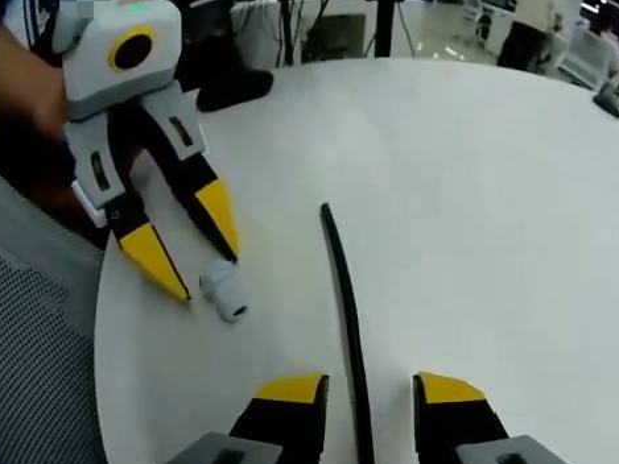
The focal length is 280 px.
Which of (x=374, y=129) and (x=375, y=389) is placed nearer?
(x=375, y=389)

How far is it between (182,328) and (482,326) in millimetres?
174

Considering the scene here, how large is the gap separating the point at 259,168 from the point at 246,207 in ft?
0.142

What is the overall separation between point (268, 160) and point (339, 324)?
14.9cm

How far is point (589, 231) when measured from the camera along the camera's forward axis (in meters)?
0.153

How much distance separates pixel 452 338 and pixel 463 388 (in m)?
0.057

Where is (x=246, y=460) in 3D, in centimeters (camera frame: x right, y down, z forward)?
(-1.9, 5.7, 5.2)

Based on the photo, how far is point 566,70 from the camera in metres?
1.386

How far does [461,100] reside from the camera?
11.15 inches

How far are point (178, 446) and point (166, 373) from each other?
0.043 metres

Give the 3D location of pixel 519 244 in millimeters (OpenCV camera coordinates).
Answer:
(146, 8, 156)

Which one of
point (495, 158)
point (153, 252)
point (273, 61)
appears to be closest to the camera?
point (153, 252)

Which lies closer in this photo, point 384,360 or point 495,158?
point 384,360

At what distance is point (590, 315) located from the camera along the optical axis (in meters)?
0.113

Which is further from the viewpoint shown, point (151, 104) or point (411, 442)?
point (151, 104)

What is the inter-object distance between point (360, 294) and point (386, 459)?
0.299ft

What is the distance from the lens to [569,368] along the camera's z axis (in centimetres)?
9.8

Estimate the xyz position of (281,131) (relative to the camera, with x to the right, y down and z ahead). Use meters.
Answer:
(-0.029, -0.096, 0.256)

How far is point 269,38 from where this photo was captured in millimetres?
1262

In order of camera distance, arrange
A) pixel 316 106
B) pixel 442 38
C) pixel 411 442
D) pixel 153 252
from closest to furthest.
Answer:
pixel 411 442 → pixel 153 252 → pixel 316 106 → pixel 442 38

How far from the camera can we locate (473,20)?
2752 millimetres

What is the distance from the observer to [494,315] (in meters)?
0.131

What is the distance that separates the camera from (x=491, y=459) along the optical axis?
37mm
